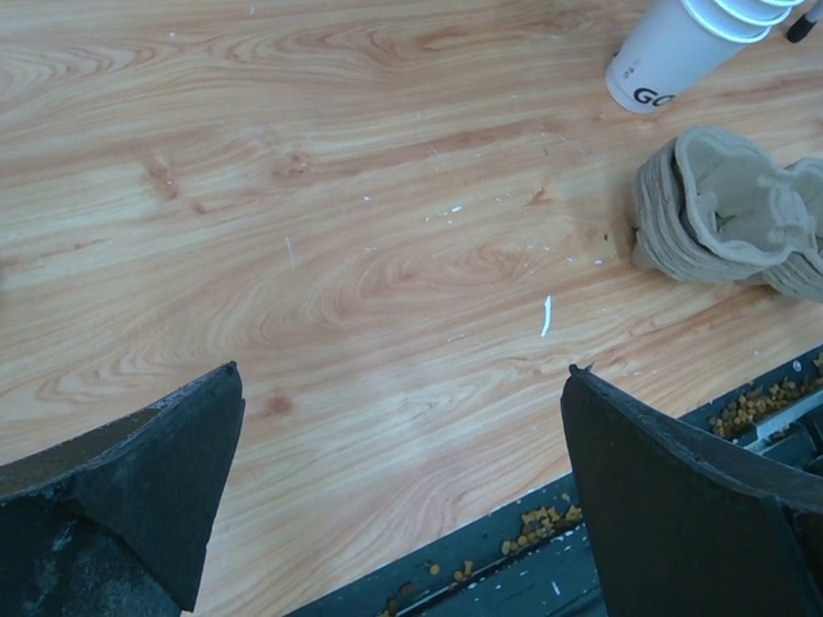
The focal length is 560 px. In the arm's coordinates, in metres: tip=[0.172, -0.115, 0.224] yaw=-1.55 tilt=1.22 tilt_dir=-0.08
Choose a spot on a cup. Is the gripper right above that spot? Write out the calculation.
Cup: pixel (687, 37)
Where the gripper would land: (311, 446)
Offset right in the picture ≈ 0.253 m
Offset up in the picture ≈ 0.302 m
Picture right, in the arm's axes = (cos(yaw), sin(yaw)) = (cos(-1.55), sin(-1.55)) = (0.021, -1.000)
Picture up, in the arm's axes = (-sin(yaw), cos(yaw)) = (1.000, 0.021)
Move = offset right × picture right + offset up × picture up = 0.253 × (0.021, -1.000) + 0.302 × (1.000, 0.021) = (0.307, -0.247) m
Target = tip + move = (0.172, -0.115) + (0.307, -0.247) = (0.479, -0.362) m
Distance to move = √(0.307² + (-0.247)²) = 0.394 m
Lined up (within 0.02 m)? 0.394 ≥ 0.02, so no
